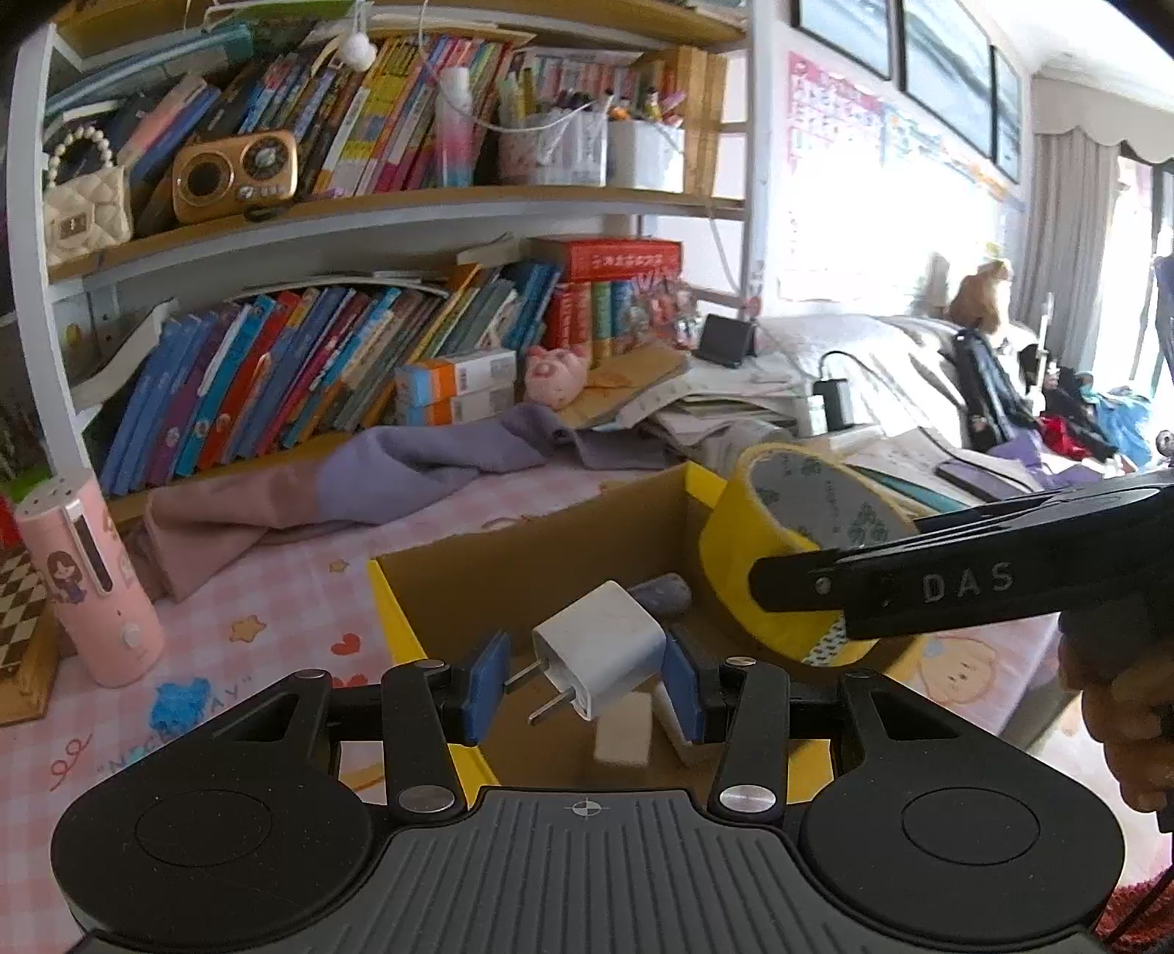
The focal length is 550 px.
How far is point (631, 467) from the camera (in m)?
0.66
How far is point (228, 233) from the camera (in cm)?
41.1
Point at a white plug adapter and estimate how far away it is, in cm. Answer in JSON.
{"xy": [601, 647], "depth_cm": 13.4}
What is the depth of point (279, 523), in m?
0.49
